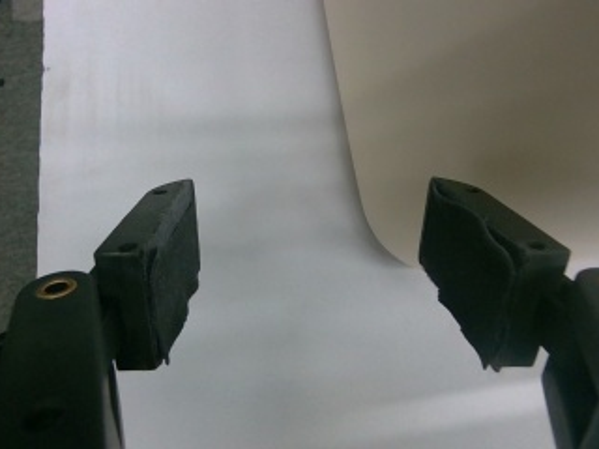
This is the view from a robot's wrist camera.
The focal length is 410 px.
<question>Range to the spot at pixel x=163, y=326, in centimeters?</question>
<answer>~8.2 cm</answer>
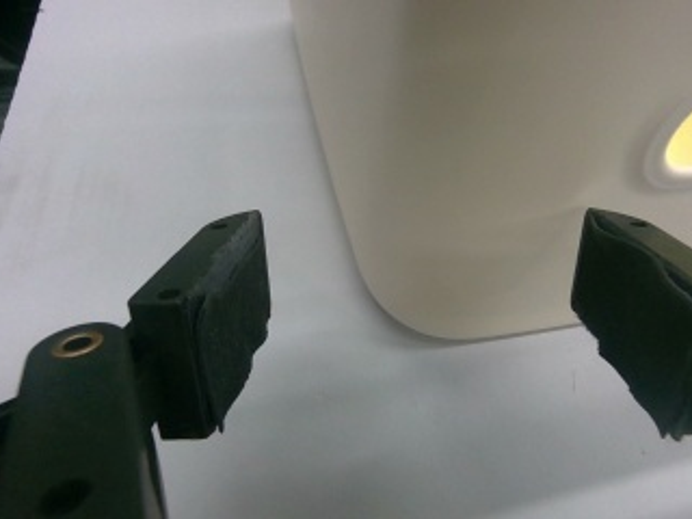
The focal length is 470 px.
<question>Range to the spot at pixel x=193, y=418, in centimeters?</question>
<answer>~7.8 cm</answer>
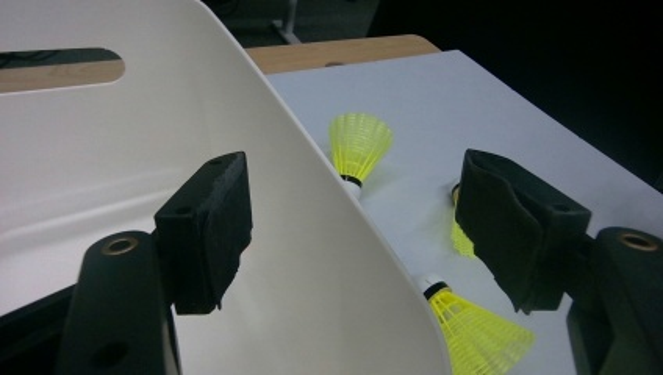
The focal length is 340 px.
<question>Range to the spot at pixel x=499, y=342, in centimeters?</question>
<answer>~22.3 cm</answer>
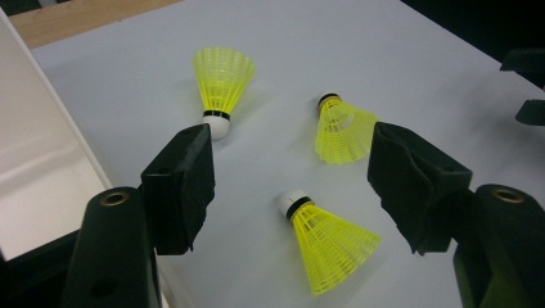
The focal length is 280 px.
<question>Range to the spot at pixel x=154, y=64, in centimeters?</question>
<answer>~32.3 cm</answer>
